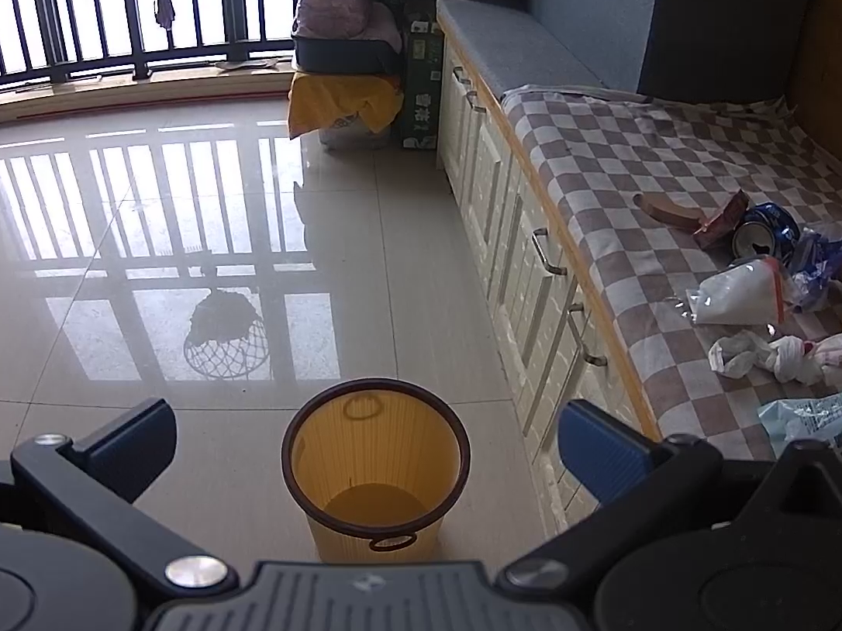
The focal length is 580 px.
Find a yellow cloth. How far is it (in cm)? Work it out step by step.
Location: (322, 101)
Edges: (289, 104), (399, 111)
Span in pixels = √((399 − 289)² + (111 − 104)²) = 110 px
True span ≈ 34.2 cm
Distance = focal length × true span ÷ span in pixels = 580 × 34.2 ÷ 110 = 180.3 cm
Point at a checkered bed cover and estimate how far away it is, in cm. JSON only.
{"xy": [594, 149], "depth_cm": 76.1}
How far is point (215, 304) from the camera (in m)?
1.341
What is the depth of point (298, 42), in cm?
168.0
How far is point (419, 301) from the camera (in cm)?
134.6
